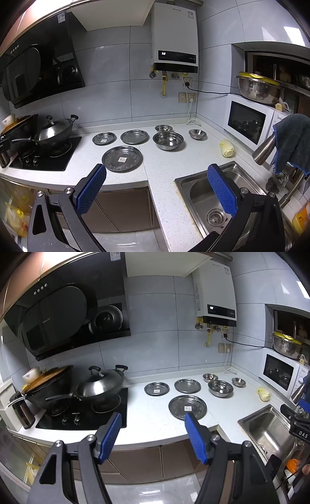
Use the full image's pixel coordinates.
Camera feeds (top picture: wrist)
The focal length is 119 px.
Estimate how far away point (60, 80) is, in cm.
59.3
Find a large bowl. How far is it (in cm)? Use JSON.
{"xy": [168, 140], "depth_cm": 74.1}
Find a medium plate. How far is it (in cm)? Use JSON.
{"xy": [135, 137], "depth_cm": 80.8}
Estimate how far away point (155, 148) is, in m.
0.69
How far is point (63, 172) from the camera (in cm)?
44.6
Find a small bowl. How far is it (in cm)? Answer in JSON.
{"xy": [164, 128], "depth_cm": 89.0}
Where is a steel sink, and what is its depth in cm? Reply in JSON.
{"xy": [204, 197], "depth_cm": 42.1}
